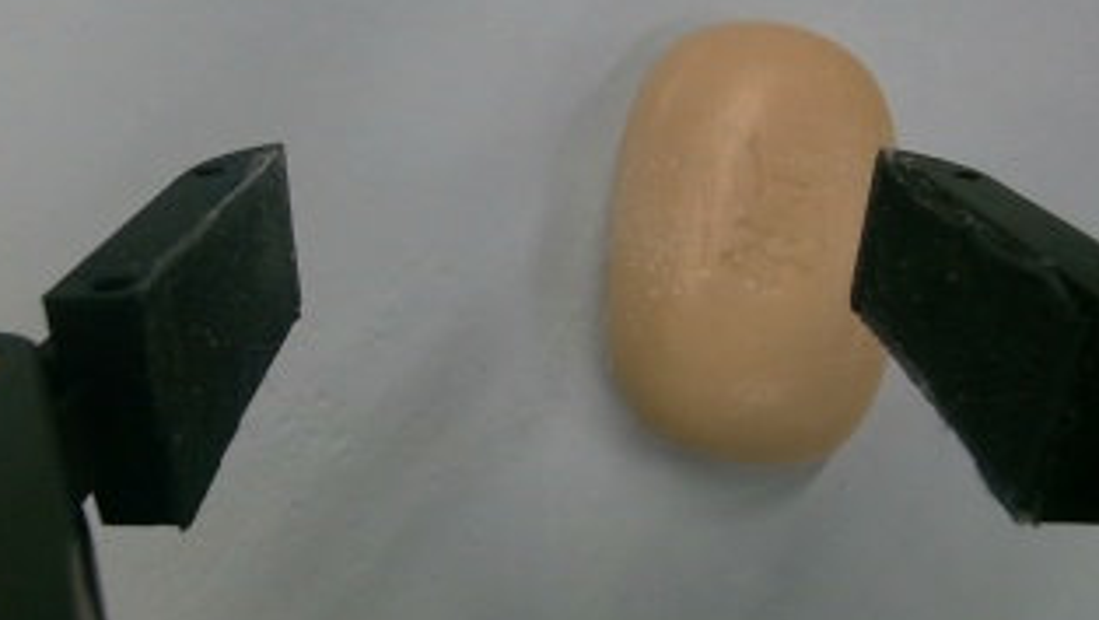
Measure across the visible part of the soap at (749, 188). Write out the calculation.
Real size ~ 9.2 cm
Edges: (737, 460), (757, 22)
Apparent size = sqrt((757 - 737)**2 + (460 - 22)**2) = 438 px
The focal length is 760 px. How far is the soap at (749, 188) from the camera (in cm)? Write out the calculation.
Depth = focal length * real size / apparent size = 760 * 9.2 / 438 = 16.0 cm
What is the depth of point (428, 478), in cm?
15.9
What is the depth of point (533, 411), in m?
0.16
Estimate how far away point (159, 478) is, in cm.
7.3
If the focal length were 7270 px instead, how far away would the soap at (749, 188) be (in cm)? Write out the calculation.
Depth = focal length * real size / apparent size = 7270 * 9.2 / 438 = 152.7 cm
